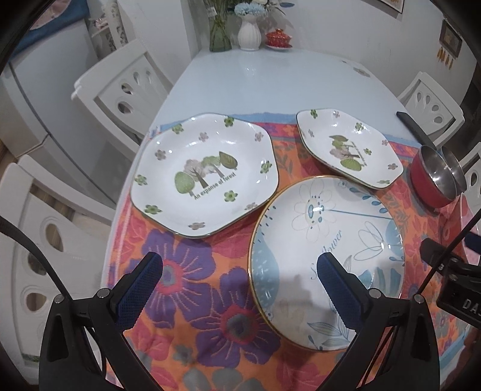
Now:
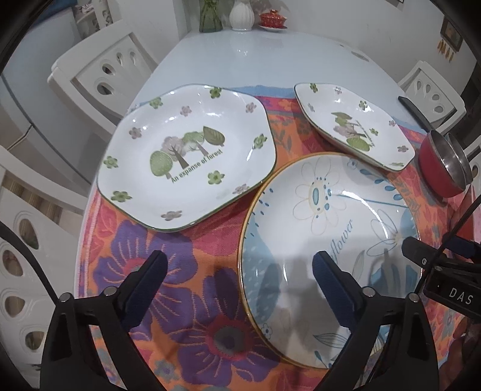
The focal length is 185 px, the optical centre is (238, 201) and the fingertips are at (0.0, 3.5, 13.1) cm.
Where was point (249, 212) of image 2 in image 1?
[256, 224]
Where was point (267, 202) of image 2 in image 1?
[270, 216]
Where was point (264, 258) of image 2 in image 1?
[268, 259]
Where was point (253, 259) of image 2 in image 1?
[259, 260]
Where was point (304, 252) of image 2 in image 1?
[300, 255]
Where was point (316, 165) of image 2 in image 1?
[311, 186]
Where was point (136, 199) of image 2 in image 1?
[165, 212]
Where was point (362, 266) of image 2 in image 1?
[349, 268]
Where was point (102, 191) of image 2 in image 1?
[136, 205]
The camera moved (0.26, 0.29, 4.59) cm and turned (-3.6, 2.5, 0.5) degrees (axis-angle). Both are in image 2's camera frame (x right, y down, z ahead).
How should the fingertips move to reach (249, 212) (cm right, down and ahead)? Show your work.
Same point in image 1: (256, 224)
Lens distortion: small
Without the rotation = (256, 224) rotated by (3.6, -2.5, -0.5) degrees = (248, 212)
Shift in x = 248 − 249 = -1 px, too small to triangulate
Estimated depth ≈ 13.6 cm
Right of the camera = (x − centre x) × depth ÷ focal length = (249 − 238) × 13.6 ÷ 185 = 0.8 cm
Down from the camera = (y − centre y) × depth ÷ focal length = (212 − 201) × 13.6 ÷ 185 = 0.8 cm
From the fingertips = (right, down, depth) − fingertips = (0.8, 0.8, 13.6) − (0.0, 3.5, 13.1) = (0.8, -2.7, 0.5) cm
If I closed now, would that point be between the fingertips? no
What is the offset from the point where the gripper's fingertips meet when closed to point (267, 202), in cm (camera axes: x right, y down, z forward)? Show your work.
Same point in image 1: (270, 216)
Lens distortion: small
Without the rotation = (270, 216) rotated by (3.6, -2.5, -0.5) degrees = (262, 204)
Shift in x = 262 − 267 = -5 px, too small to triangulate
Estimated depth ≈ 14.9 cm
Right of the camera = (x − centre x) × depth ÷ focal length = (267 − 238) × 14.9 ÷ 185 = 2.3 cm
Down from the camera = (y − centre y) × depth ÷ focal length = (202 − 201) × 14.9 ÷ 185 = 0.1 cm
From the fingertips = (right, down, depth) − fingertips = (2.3, 0.1, 14.9) − (0.0, 3.5, 13.1) = (2.3, -3.4, 1.8) cm
If I closed now, would that point be between the fingertips? no
